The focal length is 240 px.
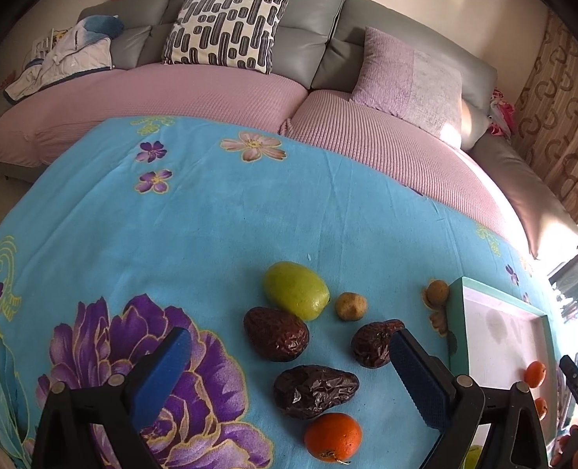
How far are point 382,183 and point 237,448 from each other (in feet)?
1.133

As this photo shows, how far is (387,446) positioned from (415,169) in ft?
1.441

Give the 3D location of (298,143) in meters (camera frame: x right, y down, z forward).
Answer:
(0.013, -0.134, 0.336)

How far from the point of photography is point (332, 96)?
25.58 inches

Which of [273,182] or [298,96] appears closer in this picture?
[273,182]

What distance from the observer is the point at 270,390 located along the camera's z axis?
13.0 centimetres

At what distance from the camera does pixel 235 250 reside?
19.6 centimetres

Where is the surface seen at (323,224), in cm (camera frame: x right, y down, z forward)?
(3.5, -1.0, 24.1)

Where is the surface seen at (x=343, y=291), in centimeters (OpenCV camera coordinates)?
(4.7, 4.8, 19.6)

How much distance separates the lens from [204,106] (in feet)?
1.291

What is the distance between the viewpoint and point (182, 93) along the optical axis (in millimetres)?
414

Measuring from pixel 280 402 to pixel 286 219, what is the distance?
0.162 m

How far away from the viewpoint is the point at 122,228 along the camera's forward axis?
0.586 ft

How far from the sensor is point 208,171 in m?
0.251

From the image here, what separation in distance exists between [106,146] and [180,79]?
0.355 metres

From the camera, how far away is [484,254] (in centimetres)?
29.5

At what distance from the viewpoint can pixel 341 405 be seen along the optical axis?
0.132 meters

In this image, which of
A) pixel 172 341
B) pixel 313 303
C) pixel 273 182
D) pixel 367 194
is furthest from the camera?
pixel 367 194

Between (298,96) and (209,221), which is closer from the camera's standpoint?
(209,221)

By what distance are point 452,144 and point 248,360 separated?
82.4 cm

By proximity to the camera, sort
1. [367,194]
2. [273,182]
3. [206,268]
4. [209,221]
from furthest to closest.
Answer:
[367,194], [273,182], [209,221], [206,268]

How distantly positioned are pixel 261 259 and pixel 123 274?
0.115 metres

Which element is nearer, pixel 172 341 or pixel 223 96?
pixel 172 341
